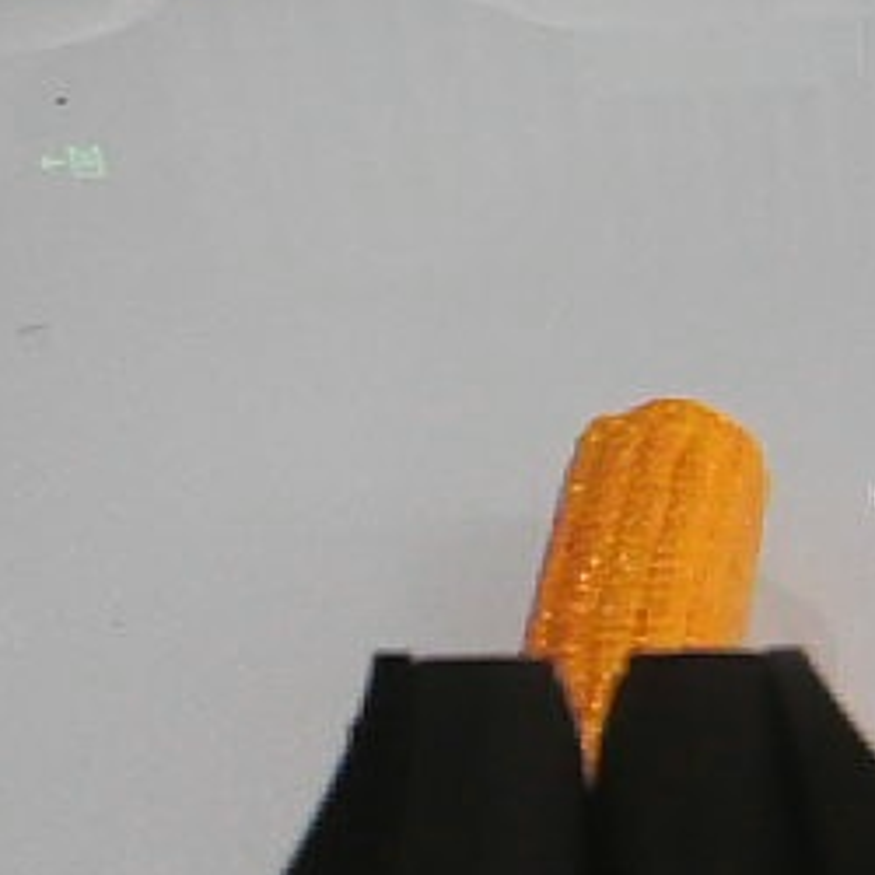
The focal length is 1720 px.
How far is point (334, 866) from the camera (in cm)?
9.5
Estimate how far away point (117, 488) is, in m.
0.474
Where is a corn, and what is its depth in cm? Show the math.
Location: (656, 540)
Edge pixels: (547, 559), (747, 610)
Apparent span = √((747 - 547)² + (610 - 559)²) = 206 px
Real span ≈ 4.3 cm
Distance = focal length · real span / apparent span = 1720 · 4.3 / 206 = 35.9 cm
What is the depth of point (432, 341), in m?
0.523
